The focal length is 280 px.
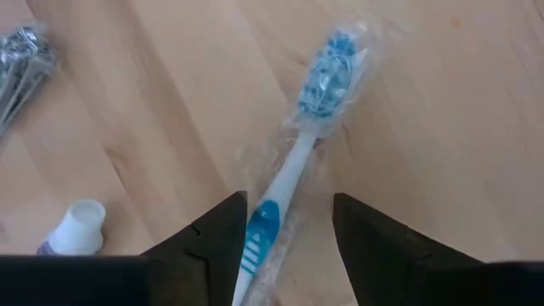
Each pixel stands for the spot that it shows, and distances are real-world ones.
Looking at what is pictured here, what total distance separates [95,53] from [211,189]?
84mm

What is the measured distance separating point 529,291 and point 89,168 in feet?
0.530

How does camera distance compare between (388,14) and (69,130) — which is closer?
(388,14)

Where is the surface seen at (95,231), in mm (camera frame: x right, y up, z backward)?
(-83, -37, -131)

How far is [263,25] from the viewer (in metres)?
0.107

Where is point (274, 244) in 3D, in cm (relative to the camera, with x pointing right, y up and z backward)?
(0.2, -3.8, -11.6)

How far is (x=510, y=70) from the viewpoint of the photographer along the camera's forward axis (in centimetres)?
8.9

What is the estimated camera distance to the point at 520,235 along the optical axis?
9.4cm

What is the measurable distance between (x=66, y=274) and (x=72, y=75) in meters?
0.132

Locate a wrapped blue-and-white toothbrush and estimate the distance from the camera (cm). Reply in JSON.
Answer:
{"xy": [297, 157], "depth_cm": 11.0}

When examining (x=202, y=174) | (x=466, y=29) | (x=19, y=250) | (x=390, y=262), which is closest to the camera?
(x=390, y=262)

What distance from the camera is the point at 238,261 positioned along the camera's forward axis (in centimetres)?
9.0

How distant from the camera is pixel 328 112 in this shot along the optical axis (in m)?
0.096

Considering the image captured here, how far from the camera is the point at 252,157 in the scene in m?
0.116

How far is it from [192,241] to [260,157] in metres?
0.055

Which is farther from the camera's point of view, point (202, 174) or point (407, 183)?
point (202, 174)

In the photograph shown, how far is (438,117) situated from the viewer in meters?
0.096

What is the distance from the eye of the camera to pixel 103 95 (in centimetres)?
13.0
